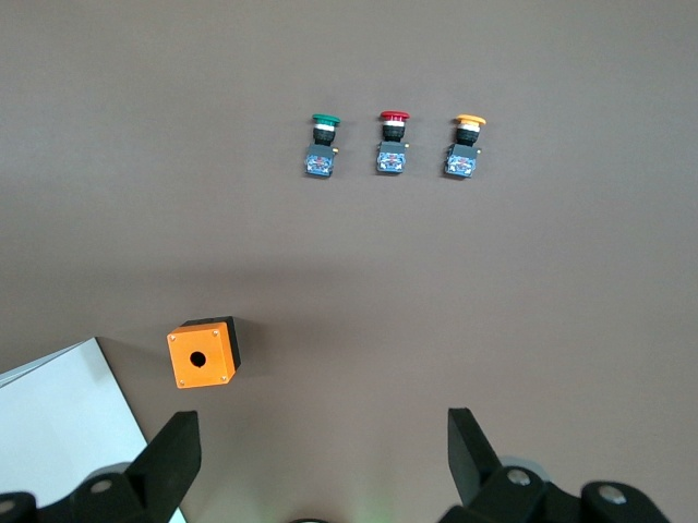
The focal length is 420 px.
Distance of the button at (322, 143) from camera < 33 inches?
Yes.
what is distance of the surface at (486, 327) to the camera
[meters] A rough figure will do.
0.62
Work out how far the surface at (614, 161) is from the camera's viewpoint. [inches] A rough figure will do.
23
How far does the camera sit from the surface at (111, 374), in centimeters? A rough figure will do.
63
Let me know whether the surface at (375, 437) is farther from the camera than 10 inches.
Yes.
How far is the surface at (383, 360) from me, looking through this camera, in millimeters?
627
